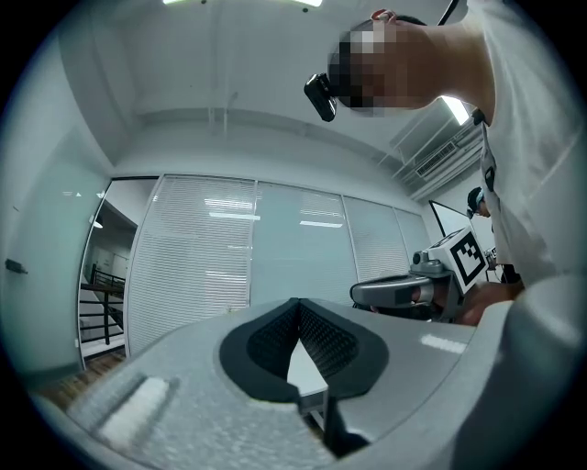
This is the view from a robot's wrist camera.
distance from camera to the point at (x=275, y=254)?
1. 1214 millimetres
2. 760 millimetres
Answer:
1. 1214 millimetres
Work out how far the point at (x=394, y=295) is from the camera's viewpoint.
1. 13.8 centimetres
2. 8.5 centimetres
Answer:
1. 13.8 centimetres
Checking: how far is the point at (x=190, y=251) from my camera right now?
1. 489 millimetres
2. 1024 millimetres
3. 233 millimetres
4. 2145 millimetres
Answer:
2. 1024 millimetres
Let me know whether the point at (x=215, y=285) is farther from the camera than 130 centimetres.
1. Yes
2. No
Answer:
2. No
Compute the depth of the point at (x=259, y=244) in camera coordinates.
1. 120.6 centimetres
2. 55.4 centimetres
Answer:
1. 120.6 centimetres
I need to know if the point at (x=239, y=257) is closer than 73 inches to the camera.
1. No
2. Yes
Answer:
2. Yes
